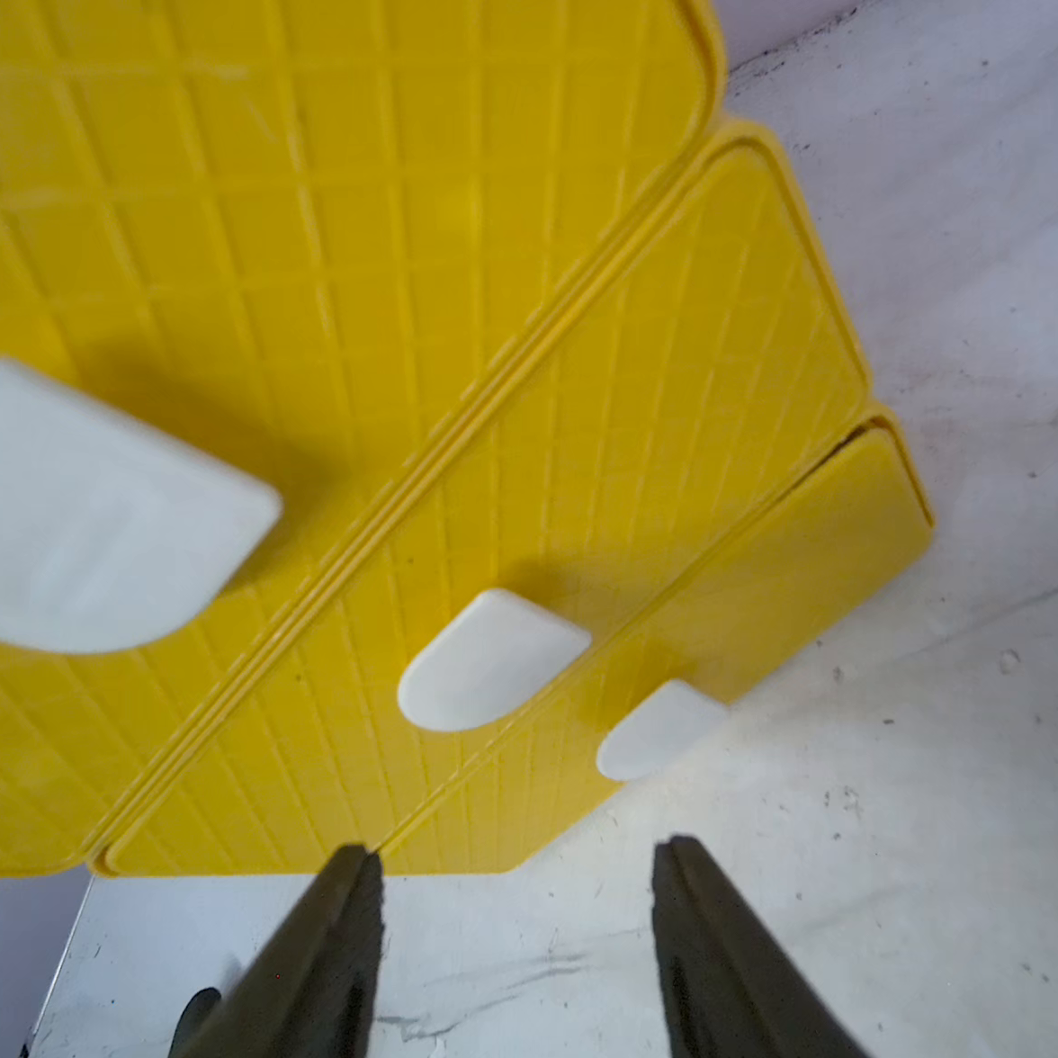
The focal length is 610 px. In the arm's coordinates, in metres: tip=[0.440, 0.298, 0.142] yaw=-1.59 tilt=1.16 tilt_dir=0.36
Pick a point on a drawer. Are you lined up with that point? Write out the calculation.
Drawer: at (841, 533)
Where the gripper would land if it went straight down: (788, 902)
Gap right in the picture ≈ 0.048 m
Gap up in the picture ≈ 0.073 m
Picture right, in the arm's axes = (cos(yaw), sin(yaw)) = (cos(-1.59), sin(-1.59)) = (-0.019, -1.000)
Picture up, in the arm's axes = (-sin(yaw), cos(yaw)) = (1.000, -0.019)
Move = gap right · picture right + gap up · picture up = 0.048 · (-0.019, -1.000) + 0.073 · (1.000, -0.019) = (0.072, -0.049) m
Goal = tip + move = (0.440, 0.298) + (0.072, -0.049) = (0.512, 0.249) m
Length of the move = √(0.072² + (-0.049)²) = 0.087 m
Lined up (within 0.02 m)? 0.087 ≥ 0.02, so no
